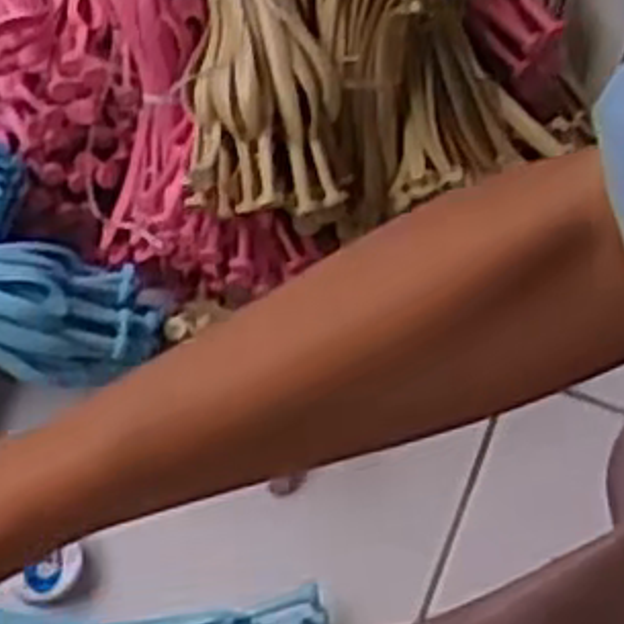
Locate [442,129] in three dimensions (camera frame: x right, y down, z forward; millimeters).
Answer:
(65, -91, 695)

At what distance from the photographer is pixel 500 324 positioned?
0.40 metres

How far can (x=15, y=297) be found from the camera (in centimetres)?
67.9

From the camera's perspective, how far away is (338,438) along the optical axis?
420 mm

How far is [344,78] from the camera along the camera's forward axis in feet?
2.20

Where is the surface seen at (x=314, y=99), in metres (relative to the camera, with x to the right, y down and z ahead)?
(0.001, -0.101, 0.661)

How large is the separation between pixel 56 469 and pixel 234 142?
29.6 centimetres

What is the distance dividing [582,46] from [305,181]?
26.0 centimetres

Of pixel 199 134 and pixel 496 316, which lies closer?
pixel 496 316

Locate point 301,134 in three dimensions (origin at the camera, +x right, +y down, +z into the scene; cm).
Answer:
(-0.5, -8.4, 65.6)

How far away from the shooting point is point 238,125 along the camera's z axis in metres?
0.66

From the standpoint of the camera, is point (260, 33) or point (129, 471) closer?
point (129, 471)

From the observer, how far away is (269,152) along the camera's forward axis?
0.65 m

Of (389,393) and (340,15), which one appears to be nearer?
(389,393)

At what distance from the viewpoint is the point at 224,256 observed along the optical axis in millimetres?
691

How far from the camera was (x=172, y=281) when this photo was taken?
759mm

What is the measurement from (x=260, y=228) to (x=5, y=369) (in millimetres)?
144

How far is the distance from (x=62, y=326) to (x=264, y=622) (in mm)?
171

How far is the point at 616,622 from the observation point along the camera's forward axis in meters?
0.39

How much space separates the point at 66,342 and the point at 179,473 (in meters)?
0.29

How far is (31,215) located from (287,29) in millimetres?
180
